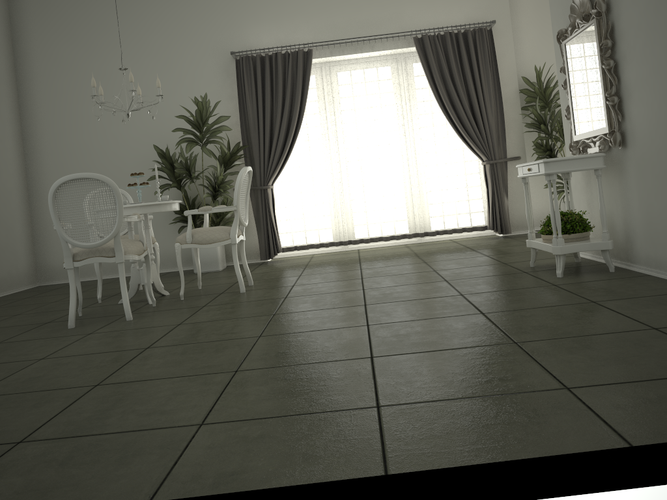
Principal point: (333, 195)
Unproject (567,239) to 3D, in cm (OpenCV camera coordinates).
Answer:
(164, 31, 403)

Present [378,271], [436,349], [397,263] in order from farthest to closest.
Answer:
[397,263]
[378,271]
[436,349]

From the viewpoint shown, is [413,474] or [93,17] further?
[93,17]

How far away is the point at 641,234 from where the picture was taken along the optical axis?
3733 mm

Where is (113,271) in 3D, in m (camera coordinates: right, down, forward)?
(-2.83, 0.97, 7.41)

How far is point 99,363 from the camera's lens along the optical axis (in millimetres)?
2889

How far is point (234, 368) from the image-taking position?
2.52m

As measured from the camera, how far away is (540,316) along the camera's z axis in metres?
2.87

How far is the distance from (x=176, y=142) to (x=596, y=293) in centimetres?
557

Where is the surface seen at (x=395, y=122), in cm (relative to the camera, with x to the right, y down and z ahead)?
(79, -92, 728)

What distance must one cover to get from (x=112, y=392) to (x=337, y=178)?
5.08 m

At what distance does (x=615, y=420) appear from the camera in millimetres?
1582

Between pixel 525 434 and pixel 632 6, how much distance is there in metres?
2.98

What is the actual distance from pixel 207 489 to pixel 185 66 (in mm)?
6602

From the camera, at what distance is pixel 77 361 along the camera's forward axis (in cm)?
298

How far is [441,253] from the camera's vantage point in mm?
6055

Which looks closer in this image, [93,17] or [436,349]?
[436,349]

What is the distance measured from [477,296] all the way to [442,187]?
3.81 meters

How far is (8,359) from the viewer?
127 inches

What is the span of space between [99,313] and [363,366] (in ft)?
9.66

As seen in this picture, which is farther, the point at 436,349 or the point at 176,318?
the point at 176,318

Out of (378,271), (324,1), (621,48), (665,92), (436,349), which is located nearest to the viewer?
(436,349)

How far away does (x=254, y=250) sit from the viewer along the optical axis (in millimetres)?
7354
